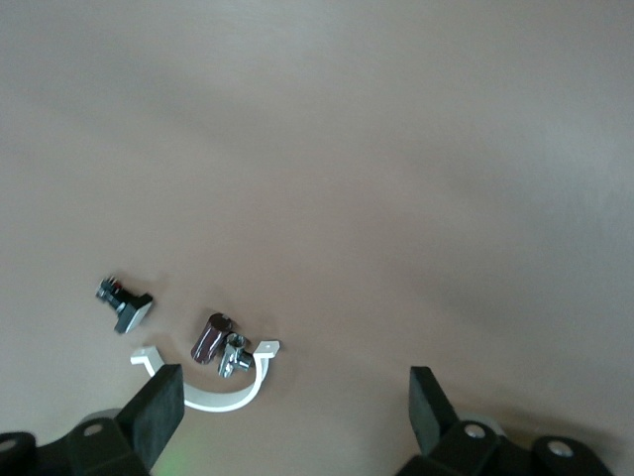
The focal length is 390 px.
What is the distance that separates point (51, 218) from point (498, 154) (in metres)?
0.496

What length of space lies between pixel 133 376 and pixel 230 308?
0.198 metres

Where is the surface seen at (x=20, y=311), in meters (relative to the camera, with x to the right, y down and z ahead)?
(-0.407, 0.094, 0.516)

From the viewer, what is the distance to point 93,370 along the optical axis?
1.762 ft

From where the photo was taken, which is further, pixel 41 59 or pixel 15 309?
pixel 15 309

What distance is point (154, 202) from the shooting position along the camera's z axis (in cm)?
42.1

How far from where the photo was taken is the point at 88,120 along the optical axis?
0.398 m

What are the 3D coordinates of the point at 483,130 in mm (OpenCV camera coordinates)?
(146, -100, 340)

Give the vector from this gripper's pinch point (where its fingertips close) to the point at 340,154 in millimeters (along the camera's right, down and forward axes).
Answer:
(30, -147, 205)

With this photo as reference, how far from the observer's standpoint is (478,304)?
0.404 meters

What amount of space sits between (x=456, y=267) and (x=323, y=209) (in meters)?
0.148

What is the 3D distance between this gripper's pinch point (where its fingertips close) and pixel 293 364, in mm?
323

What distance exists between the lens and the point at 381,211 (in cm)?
38.4

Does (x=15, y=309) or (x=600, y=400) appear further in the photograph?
(x=15, y=309)

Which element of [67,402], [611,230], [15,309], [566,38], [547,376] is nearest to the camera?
[566,38]

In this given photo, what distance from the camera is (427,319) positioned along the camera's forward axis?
0.421 meters

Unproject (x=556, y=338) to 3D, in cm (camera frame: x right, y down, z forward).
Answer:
(25.1, 10.2, 40.5)

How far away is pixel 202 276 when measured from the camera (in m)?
0.447

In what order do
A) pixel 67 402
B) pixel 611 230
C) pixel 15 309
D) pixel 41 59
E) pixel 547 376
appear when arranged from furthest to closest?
pixel 67 402 > pixel 15 309 > pixel 547 376 > pixel 41 59 > pixel 611 230

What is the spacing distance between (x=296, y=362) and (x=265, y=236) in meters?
0.167

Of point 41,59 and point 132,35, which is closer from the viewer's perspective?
point 132,35

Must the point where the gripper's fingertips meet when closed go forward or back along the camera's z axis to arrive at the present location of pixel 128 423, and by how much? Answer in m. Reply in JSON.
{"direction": "back", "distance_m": 0.050}

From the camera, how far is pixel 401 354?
44.3 centimetres

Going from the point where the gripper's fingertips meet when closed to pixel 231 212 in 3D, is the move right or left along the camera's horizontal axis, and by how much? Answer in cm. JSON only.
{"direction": "left", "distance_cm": 8.5}

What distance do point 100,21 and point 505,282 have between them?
46.9 cm

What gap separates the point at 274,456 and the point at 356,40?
53.3cm

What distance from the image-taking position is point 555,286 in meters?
0.383
